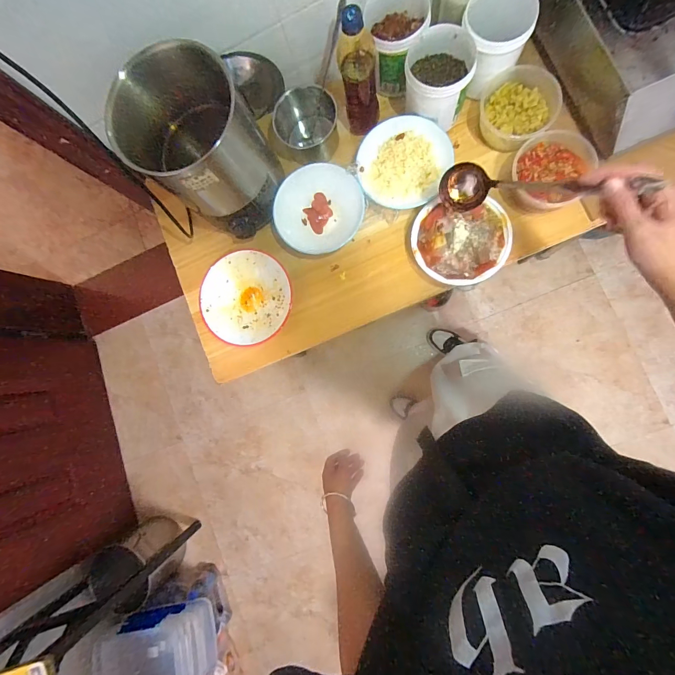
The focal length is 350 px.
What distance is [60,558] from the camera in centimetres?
120.6

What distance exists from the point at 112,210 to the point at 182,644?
179.0cm

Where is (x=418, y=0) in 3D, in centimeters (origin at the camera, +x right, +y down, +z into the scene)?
(14.4, -59.5, 61.3)

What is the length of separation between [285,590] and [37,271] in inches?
72.82

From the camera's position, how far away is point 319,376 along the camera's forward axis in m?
1.43

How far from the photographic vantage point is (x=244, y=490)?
1.45 meters

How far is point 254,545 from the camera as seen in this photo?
4.789ft

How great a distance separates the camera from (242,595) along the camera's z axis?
1.48 meters

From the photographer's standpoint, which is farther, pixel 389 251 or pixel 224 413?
pixel 224 413

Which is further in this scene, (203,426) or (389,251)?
(203,426)

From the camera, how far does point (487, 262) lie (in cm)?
61.5

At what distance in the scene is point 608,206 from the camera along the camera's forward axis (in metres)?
0.36

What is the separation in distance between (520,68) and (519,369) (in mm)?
997

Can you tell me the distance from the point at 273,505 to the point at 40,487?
0.81 metres

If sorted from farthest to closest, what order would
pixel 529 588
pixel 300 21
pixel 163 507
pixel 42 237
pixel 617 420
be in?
pixel 42 237, pixel 163 507, pixel 617 420, pixel 300 21, pixel 529 588

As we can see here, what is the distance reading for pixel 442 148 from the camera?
2.058 feet

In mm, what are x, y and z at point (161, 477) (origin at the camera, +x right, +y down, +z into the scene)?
(-741, 591, 1464)

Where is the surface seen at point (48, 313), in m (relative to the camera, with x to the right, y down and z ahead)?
(-1.128, -0.093, 1.356)

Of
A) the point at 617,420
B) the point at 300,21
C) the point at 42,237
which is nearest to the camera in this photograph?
the point at 300,21

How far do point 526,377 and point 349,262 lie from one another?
97.2 cm

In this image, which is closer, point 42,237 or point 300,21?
point 300,21

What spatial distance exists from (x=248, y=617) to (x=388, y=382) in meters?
1.16

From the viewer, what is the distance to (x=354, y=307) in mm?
685
